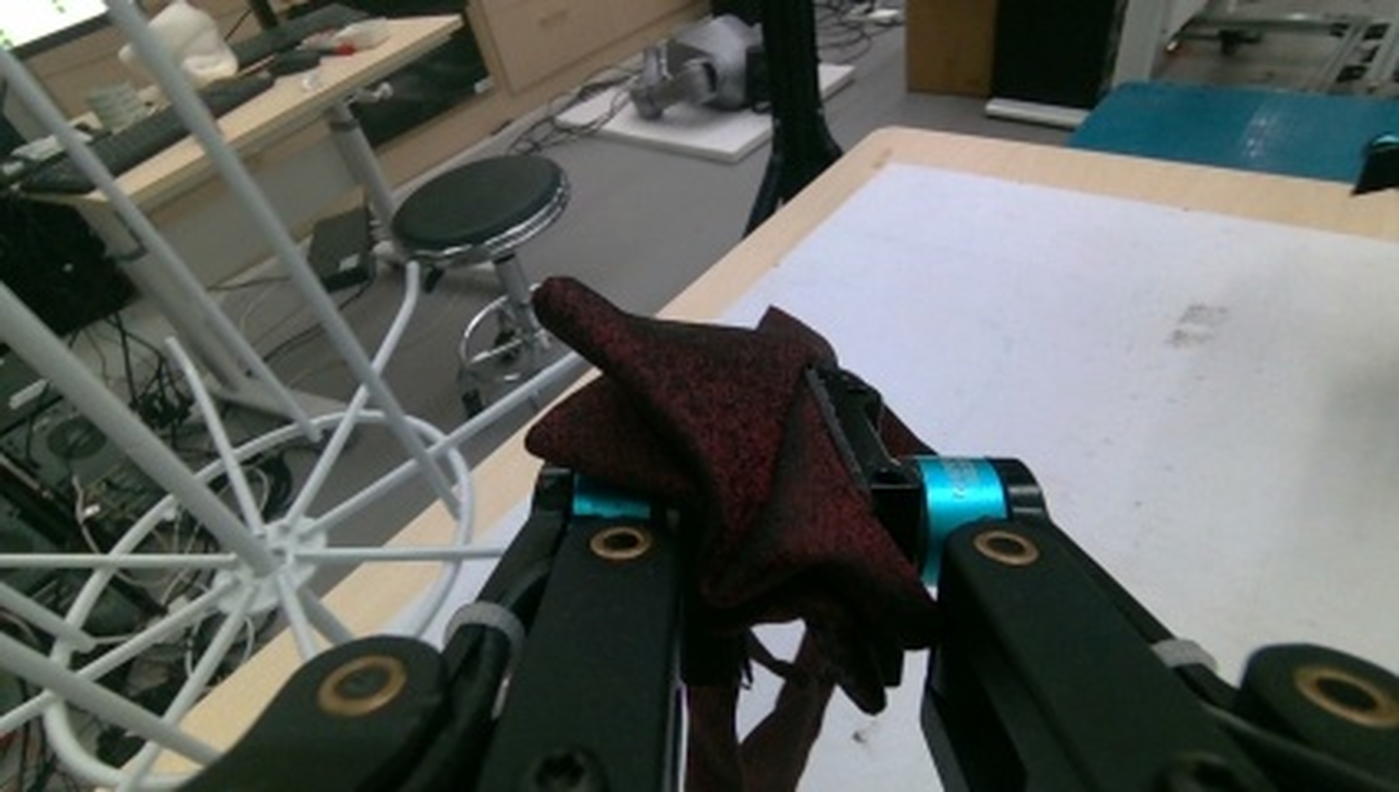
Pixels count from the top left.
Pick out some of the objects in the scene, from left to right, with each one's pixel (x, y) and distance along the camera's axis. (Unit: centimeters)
1. black keyboard: [123, 150], 114.8 cm
2. wooden desk: [295, 103], 124.1 cm
3. wooden desk: [367, 598], 42.1 cm
4. black round stool: [476, 212], 121.9 cm
5. gray robotic device: [707, 61], 230.9 cm

